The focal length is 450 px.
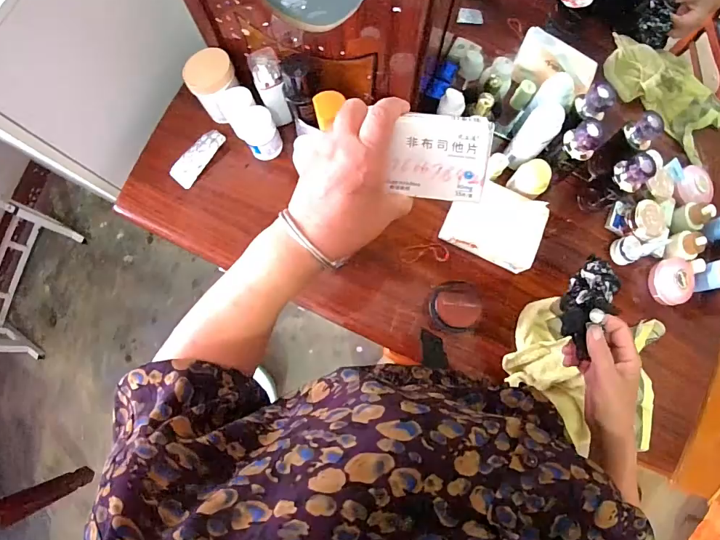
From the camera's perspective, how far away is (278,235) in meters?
0.340

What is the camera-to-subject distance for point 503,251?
61.2 centimetres

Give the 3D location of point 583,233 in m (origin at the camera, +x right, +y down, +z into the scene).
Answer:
(0.365, -0.064, 0.666)

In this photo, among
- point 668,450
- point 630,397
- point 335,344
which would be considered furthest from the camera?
point 335,344

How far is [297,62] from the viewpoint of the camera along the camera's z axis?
530 mm

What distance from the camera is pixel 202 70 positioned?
574 mm

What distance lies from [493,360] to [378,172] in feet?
1.398

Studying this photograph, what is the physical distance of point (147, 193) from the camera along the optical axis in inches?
26.67

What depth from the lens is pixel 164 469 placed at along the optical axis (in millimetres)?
229

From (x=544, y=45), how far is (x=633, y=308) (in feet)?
1.527

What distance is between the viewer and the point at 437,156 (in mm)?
351

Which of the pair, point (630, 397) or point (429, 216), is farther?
point (429, 216)

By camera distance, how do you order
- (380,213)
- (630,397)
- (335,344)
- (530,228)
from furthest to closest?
1. (335,344)
2. (530,228)
3. (630,397)
4. (380,213)

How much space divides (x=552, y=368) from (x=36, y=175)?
1787 millimetres

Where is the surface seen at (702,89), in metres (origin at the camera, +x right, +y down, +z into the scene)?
(0.701, -0.387, 0.667)

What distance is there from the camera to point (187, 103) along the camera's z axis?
2.312 ft

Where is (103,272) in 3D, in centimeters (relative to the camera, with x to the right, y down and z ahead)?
(-93.6, -0.3, 144.3)

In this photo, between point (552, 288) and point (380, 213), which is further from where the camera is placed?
point (552, 288)

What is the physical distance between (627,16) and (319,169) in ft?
2.595

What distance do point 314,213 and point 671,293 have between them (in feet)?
1.993

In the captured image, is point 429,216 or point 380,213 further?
point 429,216

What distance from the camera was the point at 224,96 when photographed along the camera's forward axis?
23.77 inches

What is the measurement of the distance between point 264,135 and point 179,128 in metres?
0.192
